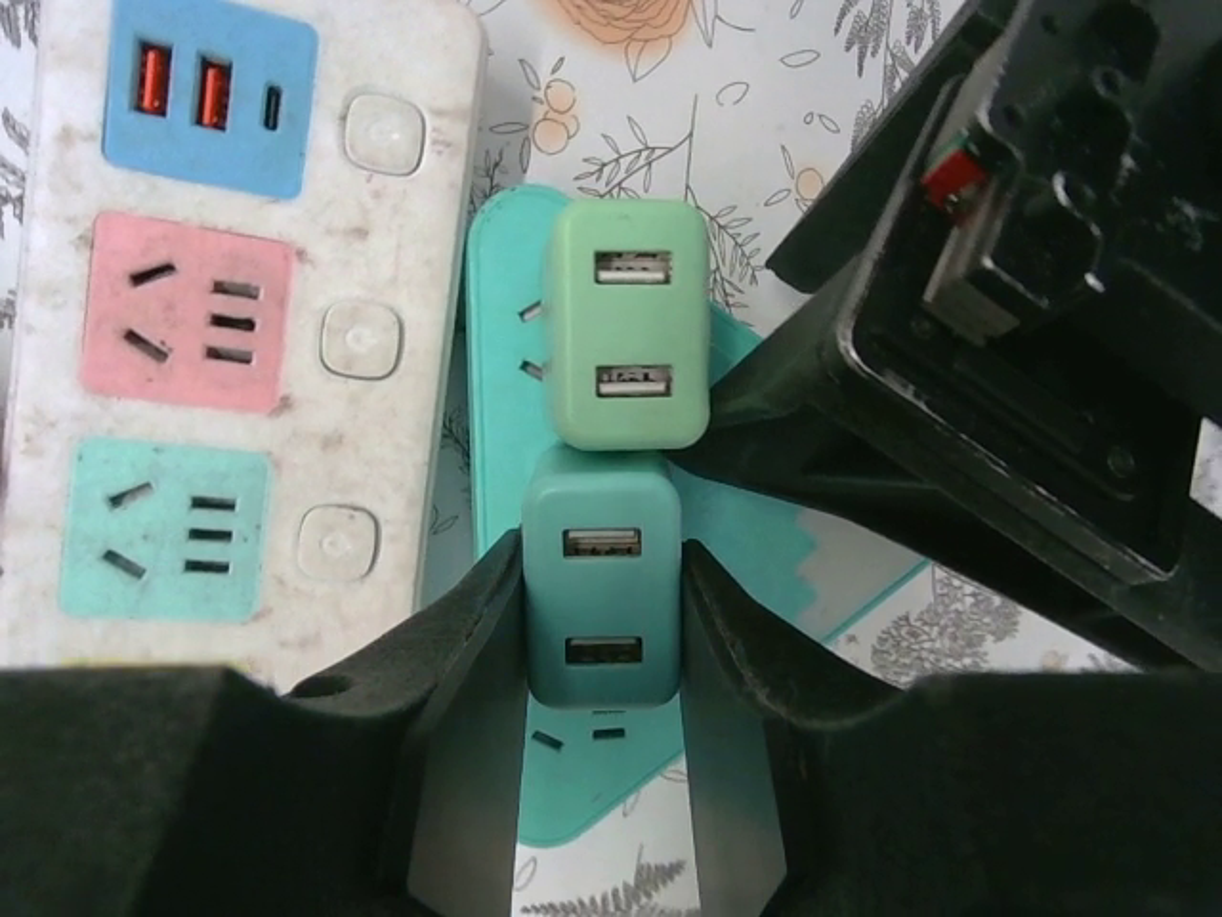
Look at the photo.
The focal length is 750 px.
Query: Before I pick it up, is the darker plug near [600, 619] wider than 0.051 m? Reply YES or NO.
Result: NO.
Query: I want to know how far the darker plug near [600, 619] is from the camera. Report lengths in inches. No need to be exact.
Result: 5 in.
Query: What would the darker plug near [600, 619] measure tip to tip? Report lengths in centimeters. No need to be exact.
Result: 4 cm.
